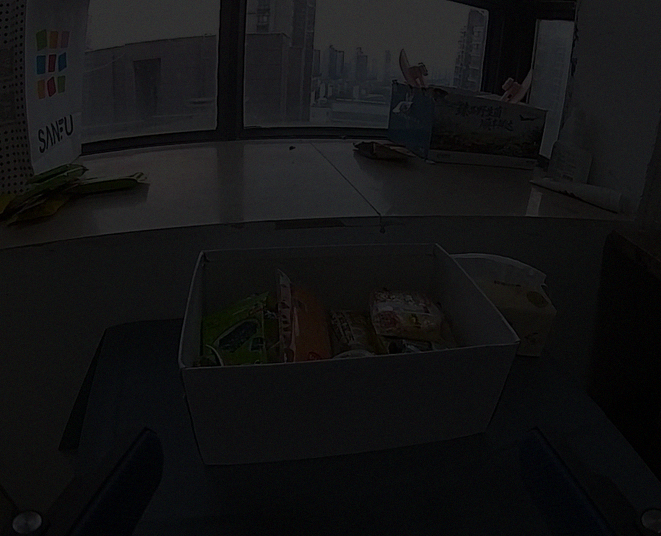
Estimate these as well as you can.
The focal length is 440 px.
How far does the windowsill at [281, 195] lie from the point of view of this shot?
24.7 inches

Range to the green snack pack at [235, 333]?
16.4 inches

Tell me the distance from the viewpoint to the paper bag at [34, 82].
23.9 inches

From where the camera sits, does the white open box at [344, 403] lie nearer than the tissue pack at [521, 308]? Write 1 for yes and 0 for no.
1

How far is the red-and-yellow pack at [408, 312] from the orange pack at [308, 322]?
4.2 inches

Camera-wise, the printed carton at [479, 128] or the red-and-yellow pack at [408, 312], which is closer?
the red-and-yellow pack

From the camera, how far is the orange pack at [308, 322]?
17.1 inches

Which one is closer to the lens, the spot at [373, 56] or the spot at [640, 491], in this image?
the spot at [640, 491]

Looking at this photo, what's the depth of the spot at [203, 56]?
36.3 inches

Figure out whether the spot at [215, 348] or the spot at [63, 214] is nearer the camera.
the spot at [215, 348]

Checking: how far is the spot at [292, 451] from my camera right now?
14.3 inches

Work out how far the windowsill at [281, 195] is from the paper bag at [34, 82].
20.9 inches

